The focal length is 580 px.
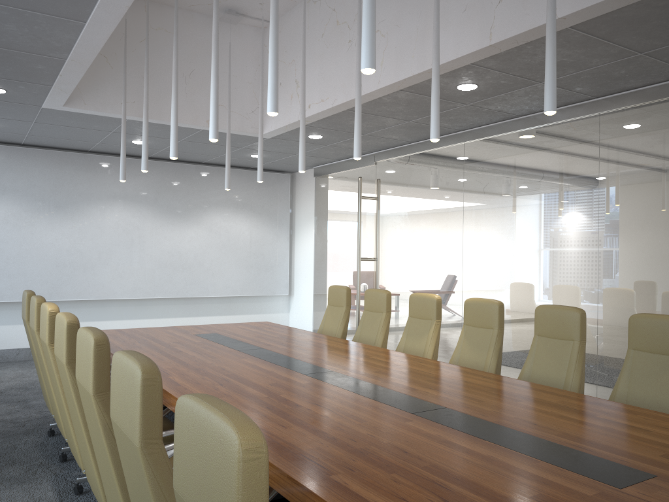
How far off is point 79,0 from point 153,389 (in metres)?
3.26

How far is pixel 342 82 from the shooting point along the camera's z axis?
6.52 m

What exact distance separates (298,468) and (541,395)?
1.98m

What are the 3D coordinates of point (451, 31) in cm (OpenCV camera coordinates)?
(102, -191, 505)

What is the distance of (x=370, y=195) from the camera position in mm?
9703

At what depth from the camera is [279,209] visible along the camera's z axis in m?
11.7

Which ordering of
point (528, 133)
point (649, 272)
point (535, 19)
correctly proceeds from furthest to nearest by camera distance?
point (528, 133), point (649, 272), point (535, 19)

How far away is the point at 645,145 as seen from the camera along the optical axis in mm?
5786

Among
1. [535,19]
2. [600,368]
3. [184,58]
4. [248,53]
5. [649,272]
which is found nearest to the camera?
[535,19]

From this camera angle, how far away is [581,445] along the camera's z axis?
2714mm

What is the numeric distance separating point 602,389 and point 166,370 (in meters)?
4.51

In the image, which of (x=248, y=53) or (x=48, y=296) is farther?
(x=48, y=296)

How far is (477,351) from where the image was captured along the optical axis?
5176mm

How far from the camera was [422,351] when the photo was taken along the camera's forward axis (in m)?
5.75

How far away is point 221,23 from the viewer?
792cm

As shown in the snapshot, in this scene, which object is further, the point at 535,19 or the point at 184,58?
the point at 184,58

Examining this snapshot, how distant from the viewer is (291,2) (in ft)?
24.2

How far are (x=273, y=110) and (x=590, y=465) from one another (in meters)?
2.53

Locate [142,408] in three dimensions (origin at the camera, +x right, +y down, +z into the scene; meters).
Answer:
(-0.61, 0.50, 1.84)

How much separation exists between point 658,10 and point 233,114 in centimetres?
541

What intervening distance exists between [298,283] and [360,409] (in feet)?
28.1

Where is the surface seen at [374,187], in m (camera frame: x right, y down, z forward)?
(0.67, -1.06, 9.61)

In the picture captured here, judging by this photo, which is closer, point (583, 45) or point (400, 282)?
point (583, 45)
